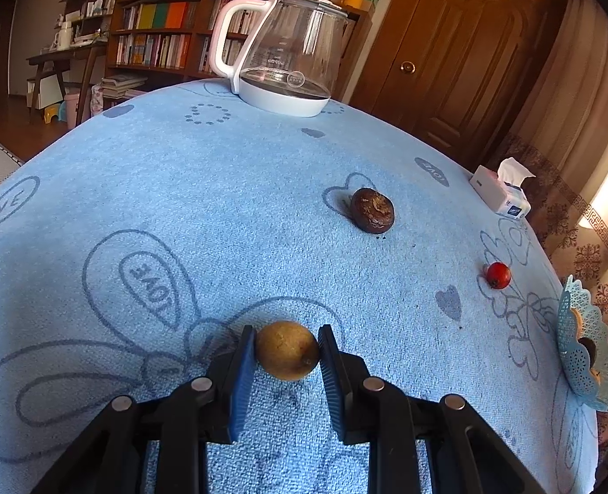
lens-to-point (205, 245) distance ... 6 inches.
nearer the camera, point (111, 358) or point (268, 207) ... Point (111, 358).
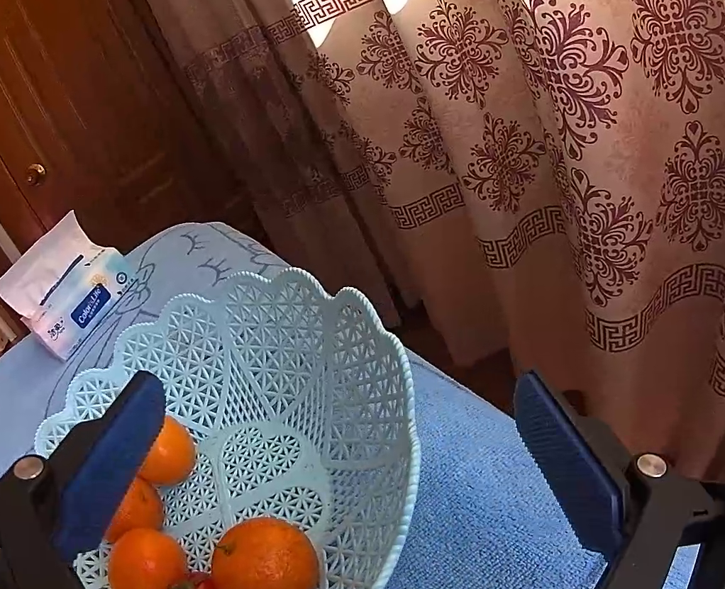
lens-to-point (385, 278) distance ... 46 inches.
nearer the camera, point (344, 298) or point (372, 267) ... Point (344, 298).
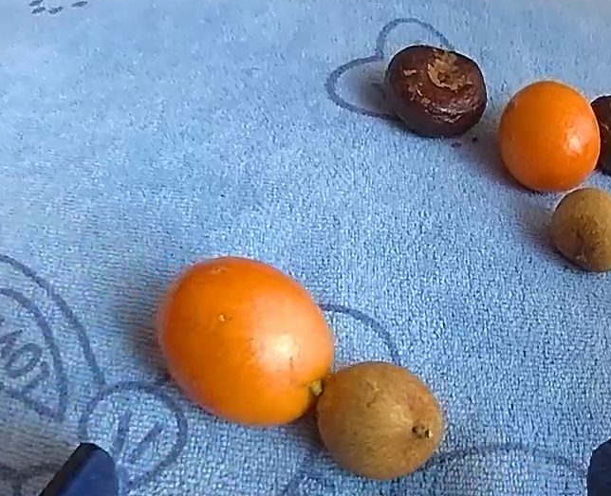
lens-to-point (404, 22) distance ... 11 inches.
nearer the camera, point (82, 120) or point (464, 495) ... Point (464, 495).
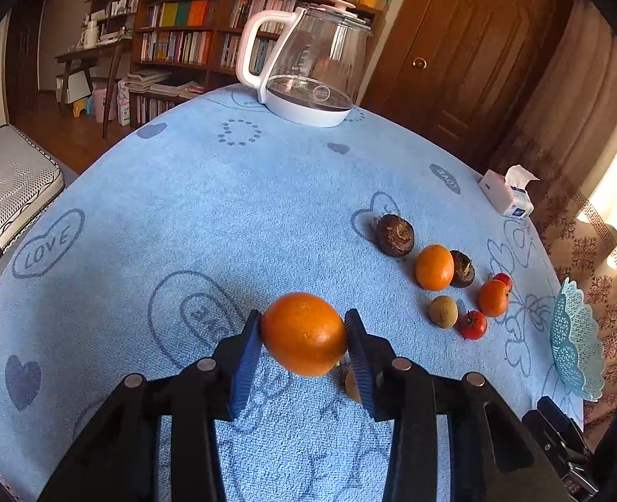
lens-to-point (285, 130) distance ... 12 inches.
nearer the camera, point (294, 251) or point (380, 79) ... Point (294, 251).
